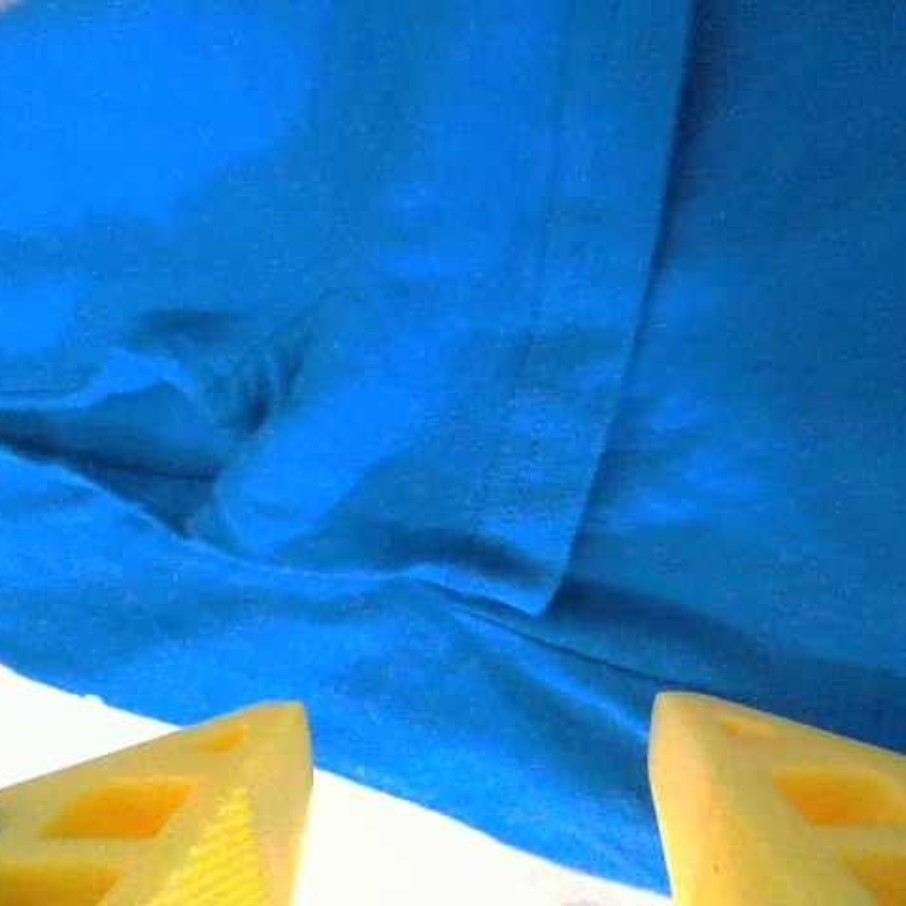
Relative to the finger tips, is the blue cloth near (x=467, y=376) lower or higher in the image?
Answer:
higher
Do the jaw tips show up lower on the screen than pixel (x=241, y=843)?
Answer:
no
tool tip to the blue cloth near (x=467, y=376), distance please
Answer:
7.9 centimeters
